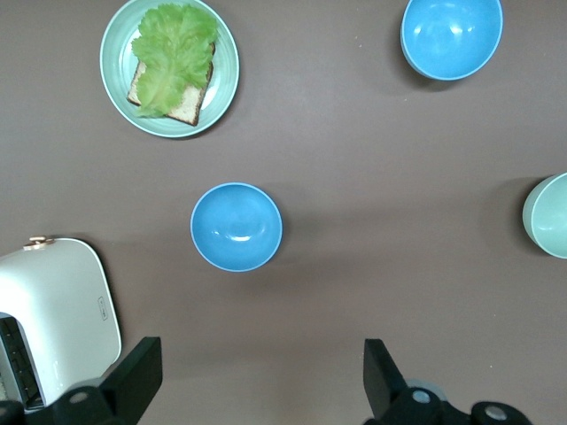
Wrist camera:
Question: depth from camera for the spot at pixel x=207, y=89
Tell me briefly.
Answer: Roughly 51.4 centimetres from the viewpoint.

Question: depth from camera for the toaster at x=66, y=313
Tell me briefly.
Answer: Roughly 45.7 centimetres from the viewpoint.

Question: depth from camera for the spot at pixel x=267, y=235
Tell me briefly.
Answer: Roughly 53.7 centimetres from the viewpoint.

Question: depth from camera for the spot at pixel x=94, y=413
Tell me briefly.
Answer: Roughly 9.6 centimetres from the viewpoint.

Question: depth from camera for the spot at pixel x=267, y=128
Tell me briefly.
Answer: Roughly 53.0 centimetres from the viewpoint.

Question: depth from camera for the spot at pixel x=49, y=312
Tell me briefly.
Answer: Roughly 42.9 centimetres from the viewpoint.

